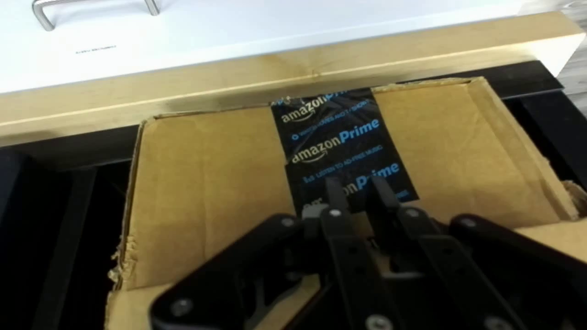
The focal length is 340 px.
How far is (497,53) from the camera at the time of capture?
0.920ft

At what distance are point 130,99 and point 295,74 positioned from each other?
0.136 metres

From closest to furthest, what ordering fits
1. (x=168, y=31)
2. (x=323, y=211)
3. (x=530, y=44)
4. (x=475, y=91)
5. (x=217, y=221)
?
(x=323, y=211) < (x=217, y=221) < (x=475, y=91) < (x=530, y=44) < (x=168, y=31)

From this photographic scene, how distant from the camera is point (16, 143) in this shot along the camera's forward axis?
27.8cm

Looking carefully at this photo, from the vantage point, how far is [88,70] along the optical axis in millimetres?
298

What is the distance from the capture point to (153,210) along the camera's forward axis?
184mm

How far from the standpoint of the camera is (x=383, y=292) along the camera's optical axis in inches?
3.09

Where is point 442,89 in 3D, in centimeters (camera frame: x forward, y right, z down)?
(23.3, 10.2, -5.3)

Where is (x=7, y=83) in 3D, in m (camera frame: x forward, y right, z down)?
(0.294, -0.251, -0.072)

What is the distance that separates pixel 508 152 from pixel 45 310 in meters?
0.297

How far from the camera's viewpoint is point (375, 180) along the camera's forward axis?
0.540 feet

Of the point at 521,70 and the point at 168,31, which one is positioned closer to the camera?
the point at 521,70

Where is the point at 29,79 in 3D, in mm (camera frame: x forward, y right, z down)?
(295, -233, -76)

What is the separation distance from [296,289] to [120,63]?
10.70 inches

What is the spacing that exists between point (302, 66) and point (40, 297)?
0.811ft

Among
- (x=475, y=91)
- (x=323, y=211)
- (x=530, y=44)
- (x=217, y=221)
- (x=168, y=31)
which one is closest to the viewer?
(x=323, y=211)

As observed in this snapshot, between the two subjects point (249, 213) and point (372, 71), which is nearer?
point (249, 213)

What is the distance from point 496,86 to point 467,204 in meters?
0.143

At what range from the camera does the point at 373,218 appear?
16.6cm

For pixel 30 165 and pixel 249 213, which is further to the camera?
pixel 30 165

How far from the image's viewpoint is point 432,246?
10.0cm

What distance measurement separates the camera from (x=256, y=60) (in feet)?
0.959

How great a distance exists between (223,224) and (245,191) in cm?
2.3
